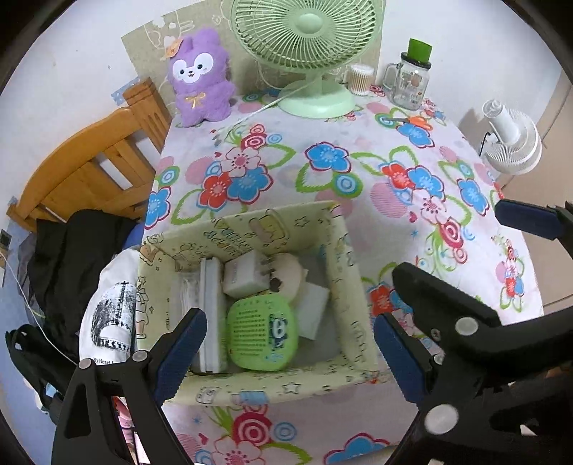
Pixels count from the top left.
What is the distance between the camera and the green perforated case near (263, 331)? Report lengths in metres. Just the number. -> 0.193
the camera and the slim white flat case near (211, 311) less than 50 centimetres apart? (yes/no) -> Yes
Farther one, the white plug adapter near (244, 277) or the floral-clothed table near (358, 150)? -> floral-clothed table
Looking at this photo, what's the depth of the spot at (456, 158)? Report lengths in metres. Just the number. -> 0.332
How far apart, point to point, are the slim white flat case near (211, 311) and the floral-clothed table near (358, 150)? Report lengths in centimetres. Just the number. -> 33.8
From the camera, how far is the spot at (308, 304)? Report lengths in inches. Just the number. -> 8.6
